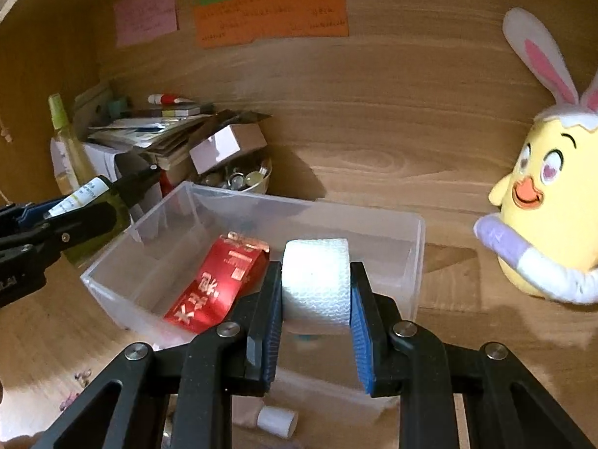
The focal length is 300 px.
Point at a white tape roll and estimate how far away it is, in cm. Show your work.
Location: (316, 266)
Endpoints: (282, 287), (349, 286)
Apparent size = sqrt((349 - 282)**2 + (287 - 286)**2) = 67 px
True size ~ 2.4 cm
Depth = focal length * true size / apparent size = 300 * 2.4 / 67 = 10.7 cm
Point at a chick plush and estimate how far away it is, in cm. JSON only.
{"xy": [563, 222], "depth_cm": 17.3}
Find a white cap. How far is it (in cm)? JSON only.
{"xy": [278, 421], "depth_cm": 15.9}
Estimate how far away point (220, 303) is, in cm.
25.9
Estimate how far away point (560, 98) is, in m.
0.21
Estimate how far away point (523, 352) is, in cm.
18.8
